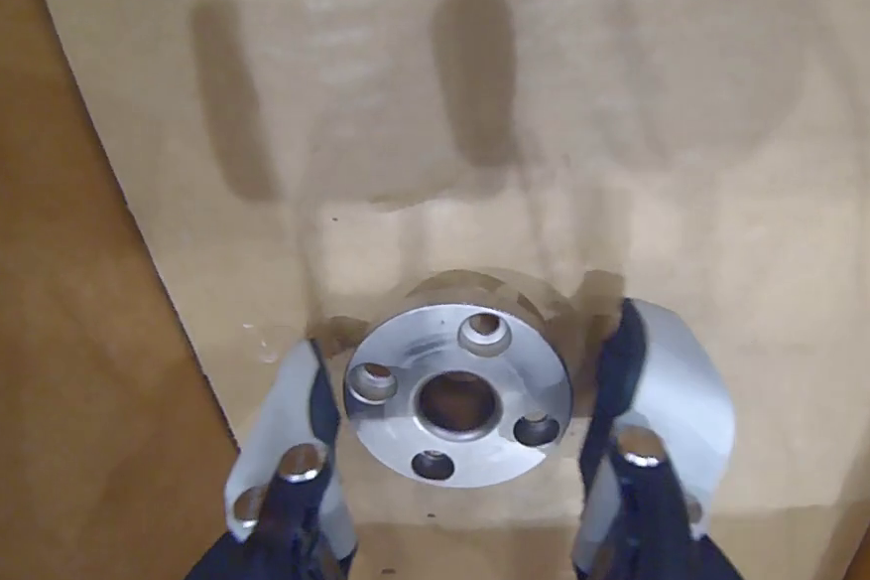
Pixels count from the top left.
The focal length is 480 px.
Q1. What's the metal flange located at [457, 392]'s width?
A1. roughly 0.052 m

